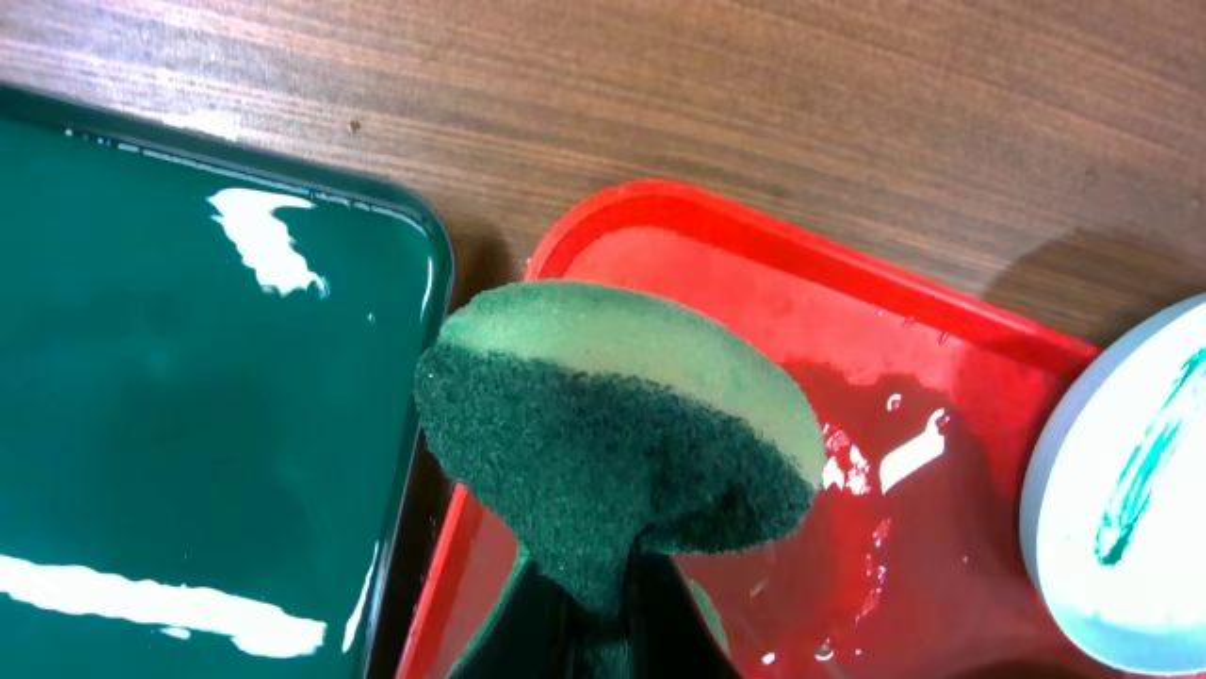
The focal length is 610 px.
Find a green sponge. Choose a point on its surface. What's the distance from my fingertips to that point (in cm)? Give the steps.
Where the fingertips would meet: at (599, 559), depth ≈ 9.5 cm
Green sponge: at (617, 423), depth ≈ 7.3 cm
Ahead = object depth - fingertip depth = 7.3 - 9.5 = -2.2 cm
Right of the fingertips ≈ 0.2 cm
Down from the fingertips ≈ -2.4 cm
Distance = sqrt(ahead^2 + right^2 + down^2) = sqrt((-2.2)^2 + 0.2^2 + (-2.4)^2) = 3.3 cm
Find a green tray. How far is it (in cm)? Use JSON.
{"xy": [228, 274], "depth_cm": 20.5}
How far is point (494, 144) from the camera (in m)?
0.22
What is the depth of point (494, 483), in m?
0.08
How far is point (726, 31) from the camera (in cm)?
22.5
